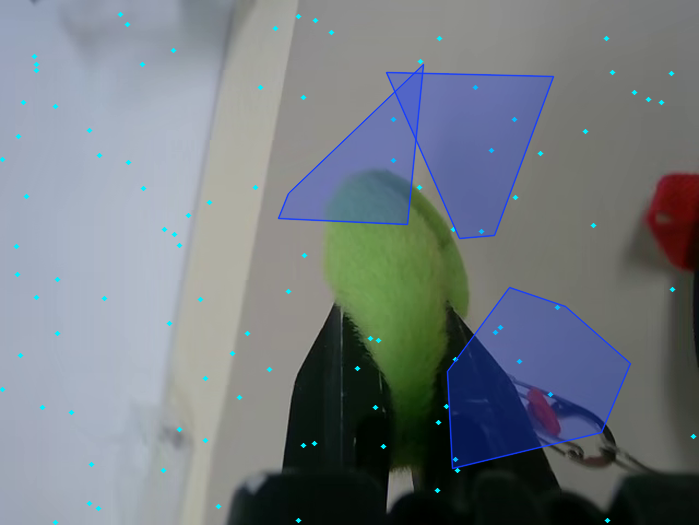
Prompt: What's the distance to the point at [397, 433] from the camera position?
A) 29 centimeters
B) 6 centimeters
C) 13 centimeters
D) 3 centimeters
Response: B) 6 centimeters

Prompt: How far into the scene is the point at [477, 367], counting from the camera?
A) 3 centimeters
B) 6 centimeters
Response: B) 6 centimeters

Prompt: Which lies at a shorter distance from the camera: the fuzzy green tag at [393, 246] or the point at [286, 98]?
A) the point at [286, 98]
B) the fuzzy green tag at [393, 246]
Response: B) the fuzzy green tag at [393, 246]

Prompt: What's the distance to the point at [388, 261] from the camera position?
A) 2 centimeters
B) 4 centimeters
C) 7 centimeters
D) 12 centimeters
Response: C) 7 centimeters

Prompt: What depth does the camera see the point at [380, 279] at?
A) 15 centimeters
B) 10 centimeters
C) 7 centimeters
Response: C) 7 centimeters

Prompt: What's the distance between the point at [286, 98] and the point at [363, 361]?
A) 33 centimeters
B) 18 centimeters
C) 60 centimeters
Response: A) 33 centimeters

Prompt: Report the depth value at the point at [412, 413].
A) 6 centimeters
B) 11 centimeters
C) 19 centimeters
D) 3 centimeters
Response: A) 6 centimeters

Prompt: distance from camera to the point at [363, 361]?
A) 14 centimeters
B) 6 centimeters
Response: B) 6 centimeters

